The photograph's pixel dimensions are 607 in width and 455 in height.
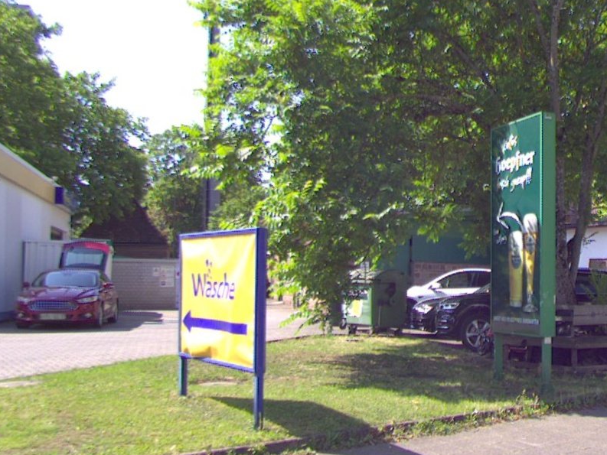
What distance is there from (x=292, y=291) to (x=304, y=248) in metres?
0.64

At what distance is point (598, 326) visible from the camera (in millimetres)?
11198

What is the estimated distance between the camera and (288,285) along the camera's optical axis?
1077 centimetres

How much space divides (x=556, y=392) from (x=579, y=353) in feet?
7.57

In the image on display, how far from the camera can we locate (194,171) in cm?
1044

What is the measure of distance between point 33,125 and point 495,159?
1581 inches

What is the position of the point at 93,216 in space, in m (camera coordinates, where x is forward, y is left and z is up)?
(42.75, 10.58, 0.49)

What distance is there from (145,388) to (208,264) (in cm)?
185

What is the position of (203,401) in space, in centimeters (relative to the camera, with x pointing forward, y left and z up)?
(783, 95, -167)

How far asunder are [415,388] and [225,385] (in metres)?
2.18

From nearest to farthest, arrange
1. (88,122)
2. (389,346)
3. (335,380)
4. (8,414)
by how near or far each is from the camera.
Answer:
1. (8,414)
2. (335,380)
3. (389,346)
4. (88,122)

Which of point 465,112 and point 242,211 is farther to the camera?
point 465,112

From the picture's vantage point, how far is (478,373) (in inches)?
393

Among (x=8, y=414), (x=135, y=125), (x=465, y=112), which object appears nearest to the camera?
(x=8, y=414)

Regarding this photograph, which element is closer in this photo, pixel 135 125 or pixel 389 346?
pixel 389 346

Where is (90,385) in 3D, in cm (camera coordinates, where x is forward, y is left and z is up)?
(883, 224, -166)

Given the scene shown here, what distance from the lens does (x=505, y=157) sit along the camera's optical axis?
9.44 m

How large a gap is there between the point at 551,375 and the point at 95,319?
41.9ft

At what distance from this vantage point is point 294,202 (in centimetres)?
914

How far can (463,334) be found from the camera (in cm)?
1417

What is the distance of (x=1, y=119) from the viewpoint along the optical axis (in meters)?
45.8

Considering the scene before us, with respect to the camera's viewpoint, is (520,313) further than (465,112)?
No

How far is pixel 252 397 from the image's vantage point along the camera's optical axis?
7965mm
